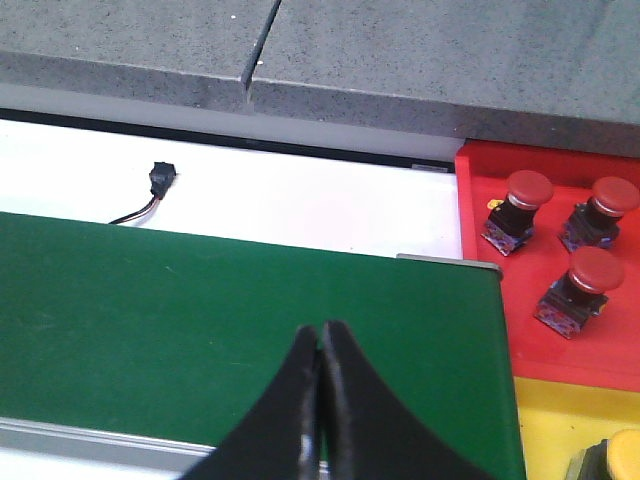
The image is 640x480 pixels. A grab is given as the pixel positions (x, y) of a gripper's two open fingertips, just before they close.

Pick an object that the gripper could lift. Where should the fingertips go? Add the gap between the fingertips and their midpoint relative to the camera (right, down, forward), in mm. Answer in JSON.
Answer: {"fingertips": [[546, 264], [617, 312]], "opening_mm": 59, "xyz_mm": [203, 46, 383]}

